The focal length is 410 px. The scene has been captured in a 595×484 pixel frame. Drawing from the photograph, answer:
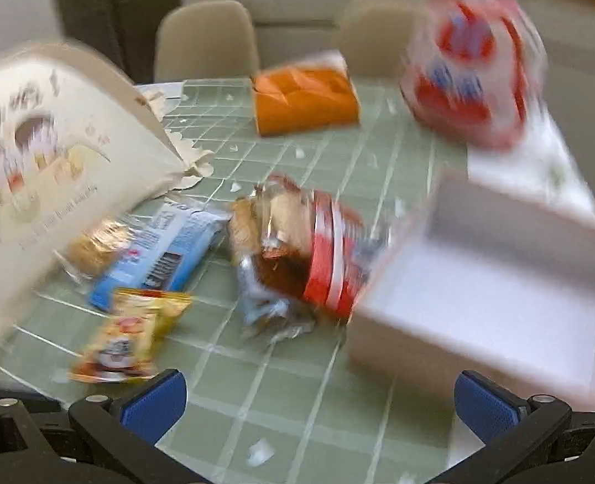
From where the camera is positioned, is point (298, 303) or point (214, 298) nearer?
point (298, 303)

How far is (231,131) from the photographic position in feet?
2.056

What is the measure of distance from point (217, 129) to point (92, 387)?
1.483 ft

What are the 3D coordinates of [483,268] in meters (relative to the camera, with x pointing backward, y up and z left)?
(-0.366, -0.024, -0.178)

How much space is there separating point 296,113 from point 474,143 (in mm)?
257

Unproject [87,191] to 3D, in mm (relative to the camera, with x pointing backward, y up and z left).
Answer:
(-441, 63, 248)

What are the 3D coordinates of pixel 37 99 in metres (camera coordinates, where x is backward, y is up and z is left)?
(-0.409, 0.179, 0.317)

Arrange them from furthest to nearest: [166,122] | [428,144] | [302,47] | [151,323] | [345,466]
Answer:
[302,47] → [166,122] → [428,144] → [151,323] → [345,466]

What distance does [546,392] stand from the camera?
0.674ft

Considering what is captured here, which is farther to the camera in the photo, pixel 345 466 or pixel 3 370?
pixel 3 370

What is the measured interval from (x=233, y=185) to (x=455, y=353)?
35.4 centimetres

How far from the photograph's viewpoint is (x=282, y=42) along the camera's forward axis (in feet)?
4.571

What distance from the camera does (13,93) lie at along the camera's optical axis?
1.290ft

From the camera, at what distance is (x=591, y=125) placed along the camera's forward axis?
1108mm

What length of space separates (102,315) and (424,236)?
0.326 m

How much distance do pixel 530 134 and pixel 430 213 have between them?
0.255m

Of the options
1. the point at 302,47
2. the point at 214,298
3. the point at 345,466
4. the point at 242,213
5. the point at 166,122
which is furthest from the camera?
the point at 302,47

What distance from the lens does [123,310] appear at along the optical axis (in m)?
0.329

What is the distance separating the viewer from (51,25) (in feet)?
5.320

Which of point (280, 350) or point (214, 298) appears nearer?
point (280, 350)

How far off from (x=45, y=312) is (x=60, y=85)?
0.907 ft

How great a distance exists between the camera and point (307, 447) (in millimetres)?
258

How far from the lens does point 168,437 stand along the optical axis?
0.270 metres
